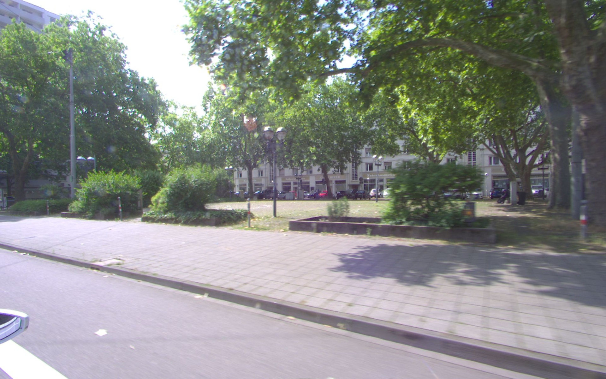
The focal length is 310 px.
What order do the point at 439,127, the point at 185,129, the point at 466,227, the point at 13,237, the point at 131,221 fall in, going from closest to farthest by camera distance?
the point at 466,227 < the point at 13,237 < the point at 131,221 < the point at 439,127 < the point at 185,129

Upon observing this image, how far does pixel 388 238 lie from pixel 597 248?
168 inches

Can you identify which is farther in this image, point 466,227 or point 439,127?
point 439,127

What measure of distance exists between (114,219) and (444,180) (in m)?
14.9

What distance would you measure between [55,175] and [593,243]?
88.2 m

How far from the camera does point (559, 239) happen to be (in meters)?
7.25

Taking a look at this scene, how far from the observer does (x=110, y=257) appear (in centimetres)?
713

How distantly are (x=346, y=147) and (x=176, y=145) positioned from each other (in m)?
30.9

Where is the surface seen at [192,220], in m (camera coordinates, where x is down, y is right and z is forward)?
(0.97, -4.48, 12.46)

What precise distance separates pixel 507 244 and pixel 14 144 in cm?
4538

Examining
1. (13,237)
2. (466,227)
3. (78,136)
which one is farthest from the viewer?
(78,136)

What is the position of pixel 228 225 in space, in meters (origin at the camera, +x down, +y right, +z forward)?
(1.11, -2.86, 11.90)

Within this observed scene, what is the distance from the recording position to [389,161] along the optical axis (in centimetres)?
6107

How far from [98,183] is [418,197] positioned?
1635 cm

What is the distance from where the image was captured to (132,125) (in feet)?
158

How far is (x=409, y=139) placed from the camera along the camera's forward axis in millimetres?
48011

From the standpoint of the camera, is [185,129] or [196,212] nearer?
[196,212]

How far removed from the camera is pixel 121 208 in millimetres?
15144

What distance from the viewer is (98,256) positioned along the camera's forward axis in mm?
7344

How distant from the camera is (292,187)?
240 feet

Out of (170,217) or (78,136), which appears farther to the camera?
(78,136)

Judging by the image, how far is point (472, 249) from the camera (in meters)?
6.73

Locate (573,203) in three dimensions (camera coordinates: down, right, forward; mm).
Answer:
(289, 10210, 11714)
